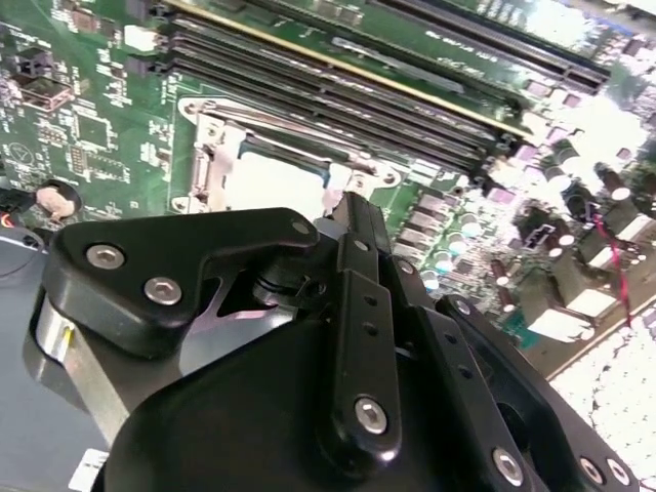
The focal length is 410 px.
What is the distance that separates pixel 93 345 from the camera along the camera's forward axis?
71mm

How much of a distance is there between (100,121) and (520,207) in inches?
7.94

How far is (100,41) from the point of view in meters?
0.165

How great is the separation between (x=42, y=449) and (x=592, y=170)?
268 millimetres

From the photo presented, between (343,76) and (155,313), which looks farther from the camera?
(343,76)

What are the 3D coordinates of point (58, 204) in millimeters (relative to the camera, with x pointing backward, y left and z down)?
(-219, 146, -21)

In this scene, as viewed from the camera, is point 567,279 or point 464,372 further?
point 567,279

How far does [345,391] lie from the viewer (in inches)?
2.60

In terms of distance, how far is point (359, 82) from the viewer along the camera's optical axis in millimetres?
159

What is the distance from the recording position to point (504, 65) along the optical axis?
151 millimetres

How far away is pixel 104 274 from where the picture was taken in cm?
7.1

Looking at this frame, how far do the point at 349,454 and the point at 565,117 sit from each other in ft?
0.524

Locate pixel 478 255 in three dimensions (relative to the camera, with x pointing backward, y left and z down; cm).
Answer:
(-21.1, -7.9, 0.7)

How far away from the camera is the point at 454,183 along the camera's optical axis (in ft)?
0.614

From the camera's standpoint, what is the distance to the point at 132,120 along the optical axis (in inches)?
7.37

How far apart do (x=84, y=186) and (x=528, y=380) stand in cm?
22.4

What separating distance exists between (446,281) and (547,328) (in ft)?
0.180

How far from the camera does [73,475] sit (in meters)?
0.173

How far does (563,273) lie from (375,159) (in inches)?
4.30

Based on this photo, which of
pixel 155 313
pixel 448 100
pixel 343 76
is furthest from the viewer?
pixel 343 76

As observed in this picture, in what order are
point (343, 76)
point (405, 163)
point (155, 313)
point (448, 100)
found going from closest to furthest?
1. point (155, 313)
2. point (448, 100)
3. point (343, 76)
4. point (405, 163)

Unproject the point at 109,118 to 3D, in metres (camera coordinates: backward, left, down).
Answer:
(-0.188, 0.102, -0.058)

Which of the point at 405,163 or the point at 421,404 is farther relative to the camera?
the point at 405,163
